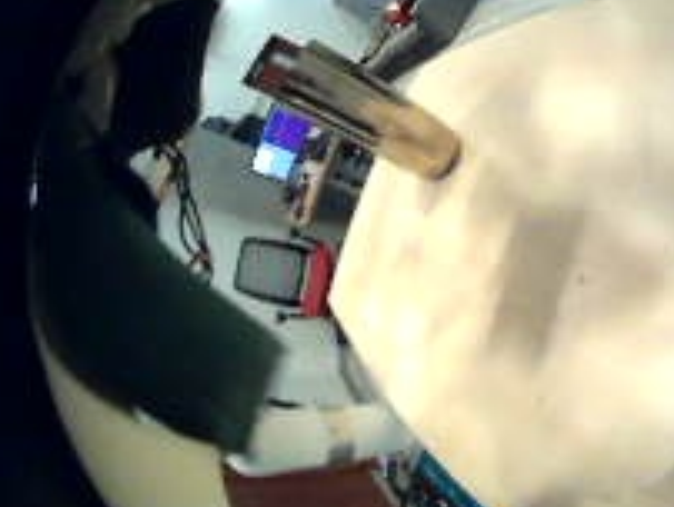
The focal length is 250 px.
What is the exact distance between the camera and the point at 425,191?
42.6cm

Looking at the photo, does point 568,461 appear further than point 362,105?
No

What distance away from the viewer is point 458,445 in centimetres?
24.7

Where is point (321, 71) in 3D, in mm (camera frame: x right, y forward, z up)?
(-42, 291, 220)

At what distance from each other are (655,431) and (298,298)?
2.167 meters

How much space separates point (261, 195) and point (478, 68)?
230.9 centimetres

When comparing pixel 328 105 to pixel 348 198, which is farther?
pixel 348 198

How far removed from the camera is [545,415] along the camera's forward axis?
0.501 ft

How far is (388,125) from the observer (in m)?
0.328

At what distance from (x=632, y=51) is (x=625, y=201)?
0.219 meters

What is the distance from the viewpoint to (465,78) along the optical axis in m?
0.405

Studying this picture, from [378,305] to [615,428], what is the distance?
16.83 inches

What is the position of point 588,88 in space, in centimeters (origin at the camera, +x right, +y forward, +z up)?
(26.3, 15.1, 20.8)

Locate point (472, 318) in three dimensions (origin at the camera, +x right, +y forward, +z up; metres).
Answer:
(0.154, 0.267, -0.082)

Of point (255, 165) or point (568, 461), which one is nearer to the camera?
point (568, 461)

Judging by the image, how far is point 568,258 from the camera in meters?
0.161

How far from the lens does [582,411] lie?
120mm

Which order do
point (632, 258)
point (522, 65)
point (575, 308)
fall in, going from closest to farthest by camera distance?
1. point (632, 258)
2. point (575, 308)
3. point (522, 65)

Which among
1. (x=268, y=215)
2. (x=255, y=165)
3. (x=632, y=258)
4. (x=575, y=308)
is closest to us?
(x=632, y=258)

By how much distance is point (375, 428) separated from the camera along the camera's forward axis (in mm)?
392

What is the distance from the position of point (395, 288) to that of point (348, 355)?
2.090 metres

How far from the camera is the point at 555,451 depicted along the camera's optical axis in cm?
13.3

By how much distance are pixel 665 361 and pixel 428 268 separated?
0.325 m
